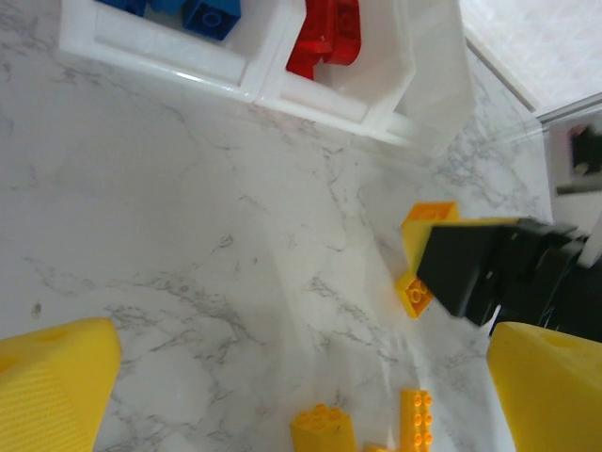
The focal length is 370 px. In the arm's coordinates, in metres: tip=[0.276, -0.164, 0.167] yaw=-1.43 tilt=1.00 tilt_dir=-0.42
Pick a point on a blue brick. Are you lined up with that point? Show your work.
Blue brick: pixel (210, 18)
Going straight down, the gripper lands at: (132, 329)
Error right in the picture ~ 0.020 m
Error up in the picture ~ 0.221 m
Picture right, in the arm's axes = (cos(yaw), sin(yaw)) = (cos(-1.43), sin(-1.43)) = (0.140, -0.990)
Picture up, in the arm's axes = (-sin(yaw), cos(yaw)) = (0.990, 0.140)
Move = error right * picture right + error up * picture up = 0.020 * (0.140, -0.990) + 0.221 * (0.990, 0.140) = (0.222, 0.011) m
New position = tip + move = (0.276, -0.164) + (0.222, 0.011) = (0.498, -0.153) m
Distance to move = sqrt(0.222**2 + 0.011**2) = 0.222 m
Lined up (within 0.02 m)? 0.222 >= 0.02, so no
